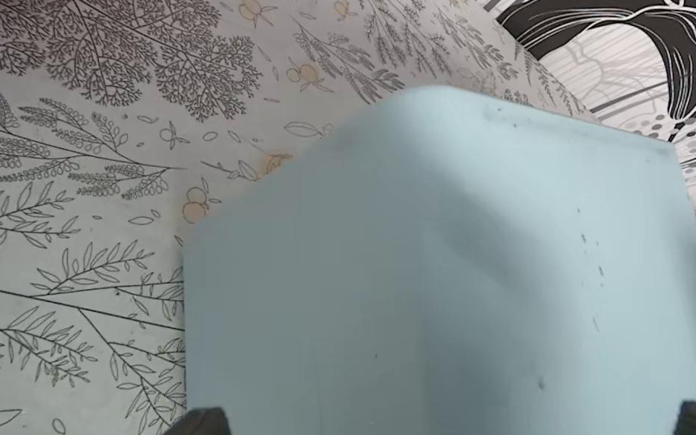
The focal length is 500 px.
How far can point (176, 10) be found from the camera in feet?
0.89

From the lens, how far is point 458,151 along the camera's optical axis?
0.412ft

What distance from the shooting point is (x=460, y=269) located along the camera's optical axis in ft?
0.39

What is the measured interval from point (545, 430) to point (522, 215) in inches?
1.93

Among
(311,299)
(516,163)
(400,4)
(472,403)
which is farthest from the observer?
(400,4)

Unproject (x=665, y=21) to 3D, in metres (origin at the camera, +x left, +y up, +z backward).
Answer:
(-0.306, 0.175, -0.417)

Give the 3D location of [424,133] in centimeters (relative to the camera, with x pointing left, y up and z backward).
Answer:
(-2.0, 2.0, -12.5)

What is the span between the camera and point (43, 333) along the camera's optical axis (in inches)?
8.54

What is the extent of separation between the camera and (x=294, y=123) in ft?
0.97

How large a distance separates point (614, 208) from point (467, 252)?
3.06 inches

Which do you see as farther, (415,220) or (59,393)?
(59,393)

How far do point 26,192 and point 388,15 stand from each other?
0.24 meters

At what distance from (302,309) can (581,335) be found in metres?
0.08

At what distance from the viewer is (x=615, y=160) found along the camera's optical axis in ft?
0.57

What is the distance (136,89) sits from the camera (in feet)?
0.82

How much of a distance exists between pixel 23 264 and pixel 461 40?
0.33 metres

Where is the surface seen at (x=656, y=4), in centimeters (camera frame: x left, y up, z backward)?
(-28.8, 18.5, -40.5)

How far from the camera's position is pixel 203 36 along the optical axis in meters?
0.28

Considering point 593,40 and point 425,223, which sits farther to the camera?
point 593,40

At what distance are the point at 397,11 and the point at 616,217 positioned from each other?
25.8 cm

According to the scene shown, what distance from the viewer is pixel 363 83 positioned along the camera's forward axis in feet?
1.09

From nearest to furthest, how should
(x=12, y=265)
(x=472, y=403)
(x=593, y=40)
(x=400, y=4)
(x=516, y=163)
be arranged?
(x=472, y=403) < (x=516, y=163) < (x=12, y=265) < (x=400, y=4) < (x=593, y=40)
